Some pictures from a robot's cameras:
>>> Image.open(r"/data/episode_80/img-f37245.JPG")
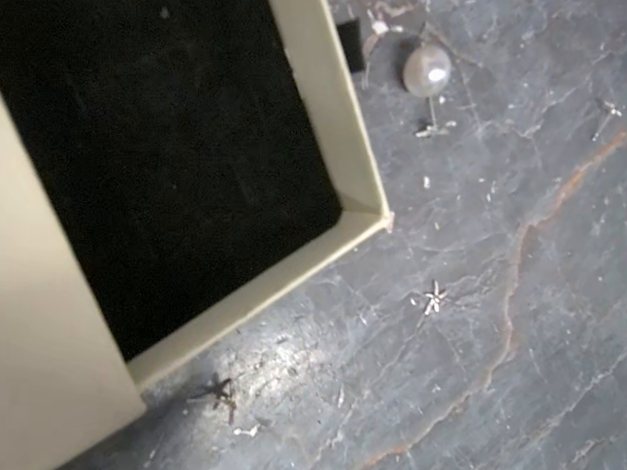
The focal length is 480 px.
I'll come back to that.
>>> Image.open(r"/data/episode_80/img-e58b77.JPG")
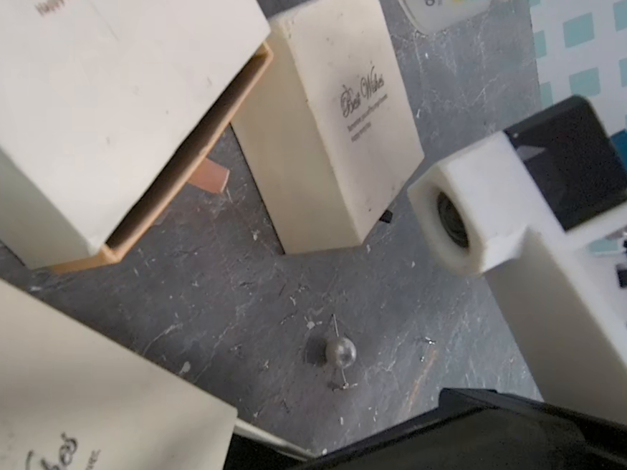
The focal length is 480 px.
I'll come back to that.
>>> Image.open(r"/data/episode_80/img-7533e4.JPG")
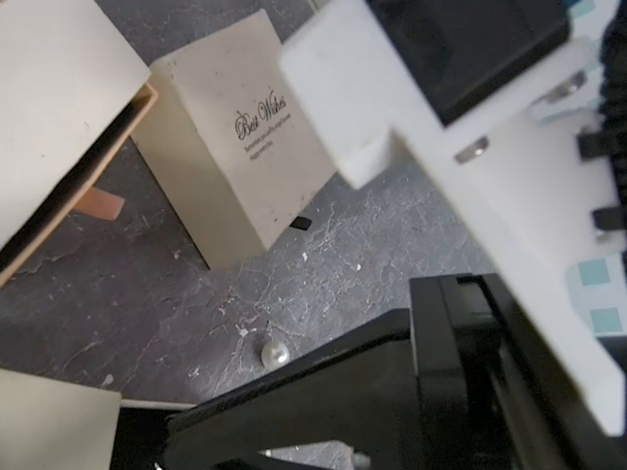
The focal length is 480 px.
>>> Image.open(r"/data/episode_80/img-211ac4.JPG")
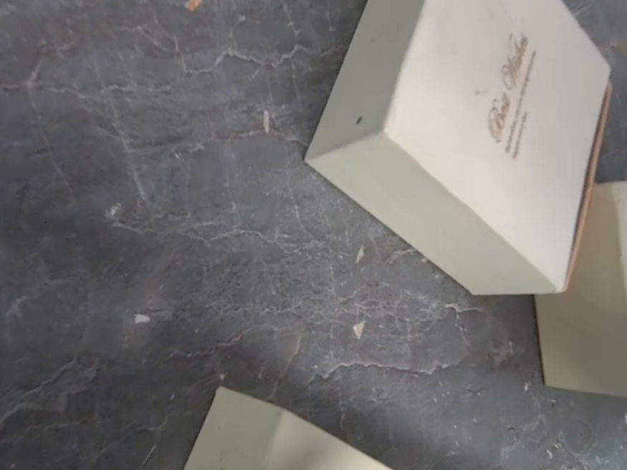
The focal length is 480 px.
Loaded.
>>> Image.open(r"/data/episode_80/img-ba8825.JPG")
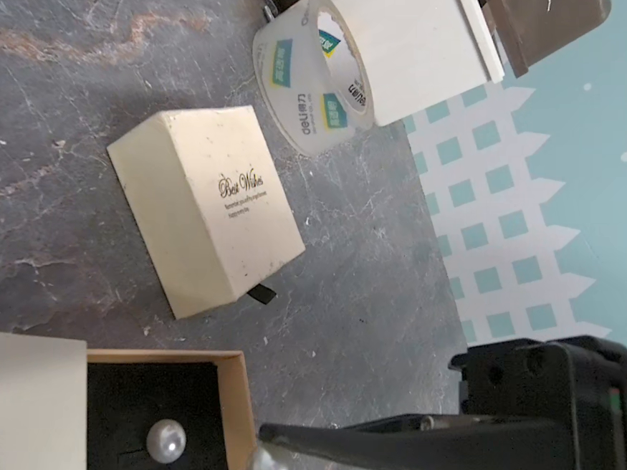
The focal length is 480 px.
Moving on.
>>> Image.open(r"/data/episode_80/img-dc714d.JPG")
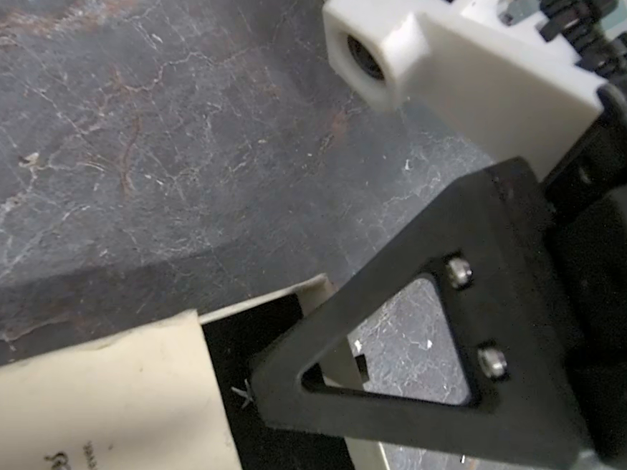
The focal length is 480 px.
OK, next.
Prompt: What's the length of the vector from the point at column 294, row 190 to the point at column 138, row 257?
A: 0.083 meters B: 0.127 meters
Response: A

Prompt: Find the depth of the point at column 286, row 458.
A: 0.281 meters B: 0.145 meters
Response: B

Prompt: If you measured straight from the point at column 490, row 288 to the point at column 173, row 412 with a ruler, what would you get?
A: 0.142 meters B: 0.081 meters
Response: B

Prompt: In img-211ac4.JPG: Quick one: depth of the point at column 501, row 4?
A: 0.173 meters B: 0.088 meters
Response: A

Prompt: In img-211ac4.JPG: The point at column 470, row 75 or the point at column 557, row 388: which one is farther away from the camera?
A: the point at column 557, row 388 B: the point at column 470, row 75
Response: A

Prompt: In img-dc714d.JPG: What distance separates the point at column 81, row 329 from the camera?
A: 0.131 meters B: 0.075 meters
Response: A

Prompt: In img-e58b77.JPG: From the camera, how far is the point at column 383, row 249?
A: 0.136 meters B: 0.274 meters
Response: B

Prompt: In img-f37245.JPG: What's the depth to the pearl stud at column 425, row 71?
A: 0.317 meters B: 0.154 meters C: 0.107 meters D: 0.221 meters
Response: B

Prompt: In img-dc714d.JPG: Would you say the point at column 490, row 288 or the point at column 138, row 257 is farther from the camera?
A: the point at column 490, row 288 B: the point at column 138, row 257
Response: B

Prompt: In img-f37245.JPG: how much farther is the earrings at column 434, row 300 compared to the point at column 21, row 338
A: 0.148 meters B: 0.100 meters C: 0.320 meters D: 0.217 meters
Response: B

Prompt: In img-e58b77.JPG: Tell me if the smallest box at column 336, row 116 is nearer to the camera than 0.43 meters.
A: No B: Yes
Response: B

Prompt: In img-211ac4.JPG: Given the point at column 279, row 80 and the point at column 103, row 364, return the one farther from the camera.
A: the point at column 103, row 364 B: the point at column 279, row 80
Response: B

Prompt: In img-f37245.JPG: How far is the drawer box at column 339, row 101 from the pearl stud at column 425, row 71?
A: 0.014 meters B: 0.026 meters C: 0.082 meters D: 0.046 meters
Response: D

